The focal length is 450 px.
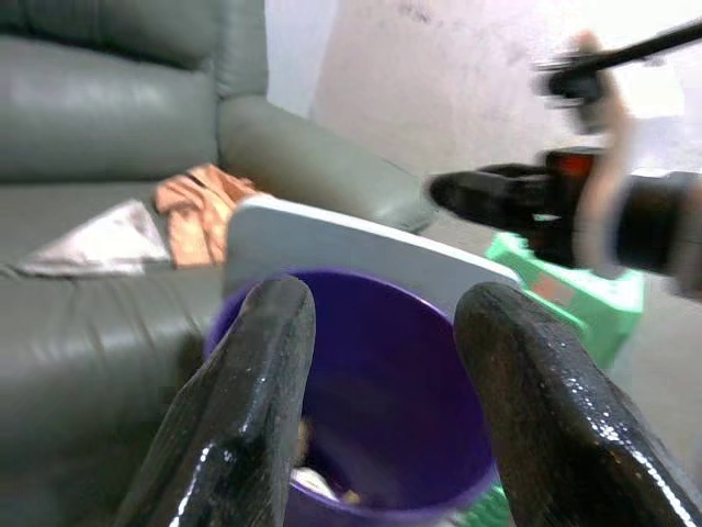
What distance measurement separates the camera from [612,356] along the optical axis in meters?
0.725

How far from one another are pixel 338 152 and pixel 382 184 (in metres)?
0.131

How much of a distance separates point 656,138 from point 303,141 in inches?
32.39

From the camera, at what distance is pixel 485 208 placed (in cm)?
22.0

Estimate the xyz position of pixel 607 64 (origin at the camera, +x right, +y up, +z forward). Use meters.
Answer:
(0.092, 0.073, 0.160)

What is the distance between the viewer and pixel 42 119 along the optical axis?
0.805m

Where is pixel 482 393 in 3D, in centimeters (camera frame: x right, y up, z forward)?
(2.6, -2.6, 9.0)

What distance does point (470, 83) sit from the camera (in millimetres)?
1115

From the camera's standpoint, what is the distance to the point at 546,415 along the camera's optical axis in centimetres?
6.1

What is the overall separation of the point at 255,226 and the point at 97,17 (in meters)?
0.648

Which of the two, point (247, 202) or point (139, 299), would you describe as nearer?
point (247, 202)

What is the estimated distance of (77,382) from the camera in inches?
19.43

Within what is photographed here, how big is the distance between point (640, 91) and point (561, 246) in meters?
0.069

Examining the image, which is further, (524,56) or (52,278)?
(524,56)

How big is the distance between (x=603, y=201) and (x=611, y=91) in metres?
0.041

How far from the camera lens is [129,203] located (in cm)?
79.6

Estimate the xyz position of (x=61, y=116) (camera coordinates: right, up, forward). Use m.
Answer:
(-0.545, 0.275, 0.816)

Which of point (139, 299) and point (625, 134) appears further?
point (139, 299)

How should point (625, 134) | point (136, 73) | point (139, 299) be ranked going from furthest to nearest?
point (136, 73)
point (139, 299)
point (625, 134)

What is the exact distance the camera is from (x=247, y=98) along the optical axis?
3.418 ft

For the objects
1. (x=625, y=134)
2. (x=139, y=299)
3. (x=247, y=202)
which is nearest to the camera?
(x=625, y=134)

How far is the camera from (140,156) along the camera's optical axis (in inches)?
34.54

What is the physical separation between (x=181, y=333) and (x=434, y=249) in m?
0.337
